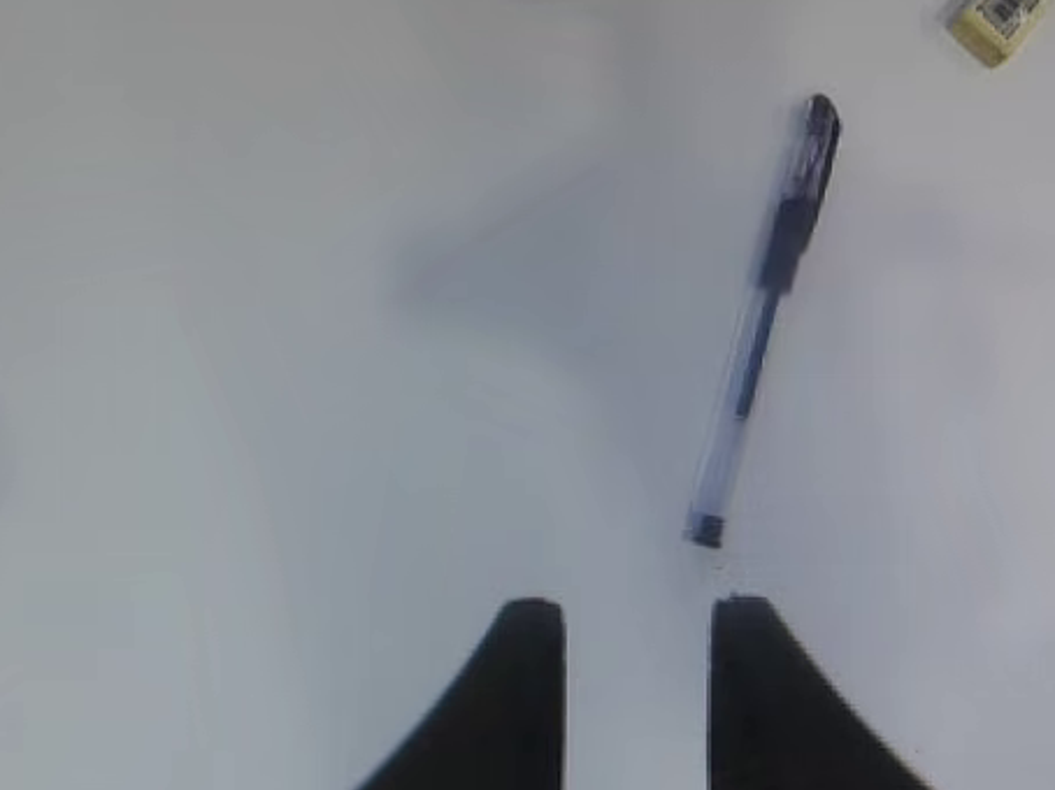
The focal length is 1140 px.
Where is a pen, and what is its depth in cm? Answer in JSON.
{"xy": [795, 214], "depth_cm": 35.5}
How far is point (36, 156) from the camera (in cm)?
30.0
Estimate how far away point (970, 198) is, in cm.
38.4
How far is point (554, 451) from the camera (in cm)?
32.7
